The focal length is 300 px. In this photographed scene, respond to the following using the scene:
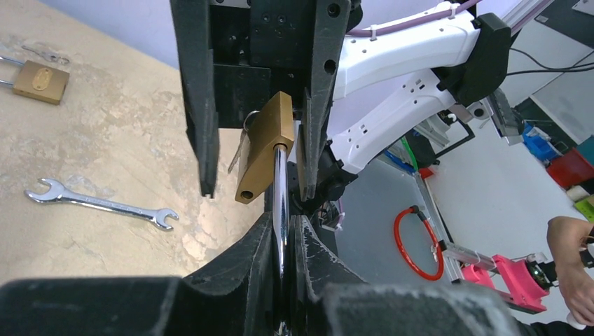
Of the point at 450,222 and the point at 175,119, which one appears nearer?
the point at 175,119

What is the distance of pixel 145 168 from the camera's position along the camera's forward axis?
0.464 metres

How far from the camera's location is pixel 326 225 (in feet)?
2.041

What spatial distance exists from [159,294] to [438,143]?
162.4cm

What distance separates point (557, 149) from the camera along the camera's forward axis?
2527 mm

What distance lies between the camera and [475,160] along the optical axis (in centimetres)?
274.5

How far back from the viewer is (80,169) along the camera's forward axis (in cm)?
40.4

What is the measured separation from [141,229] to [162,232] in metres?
0.026

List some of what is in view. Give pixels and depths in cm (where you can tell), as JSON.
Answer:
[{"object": "ring", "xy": [246, 117]}, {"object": "brass padlock", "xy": [265, 143], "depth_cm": 16.0}]

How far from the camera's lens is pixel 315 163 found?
0.556 feet

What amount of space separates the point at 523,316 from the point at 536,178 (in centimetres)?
176.9

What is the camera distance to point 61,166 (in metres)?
0.392

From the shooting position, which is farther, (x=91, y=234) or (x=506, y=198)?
(x=506, y=198)

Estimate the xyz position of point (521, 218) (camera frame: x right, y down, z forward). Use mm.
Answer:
(1692, 380, 2295)

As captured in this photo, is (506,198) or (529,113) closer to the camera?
(506,198)

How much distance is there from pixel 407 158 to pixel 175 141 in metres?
0.834

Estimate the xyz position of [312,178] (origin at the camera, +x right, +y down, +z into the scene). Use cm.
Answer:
(0.6, 0.5, 17.0)

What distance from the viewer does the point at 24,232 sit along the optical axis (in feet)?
1.074
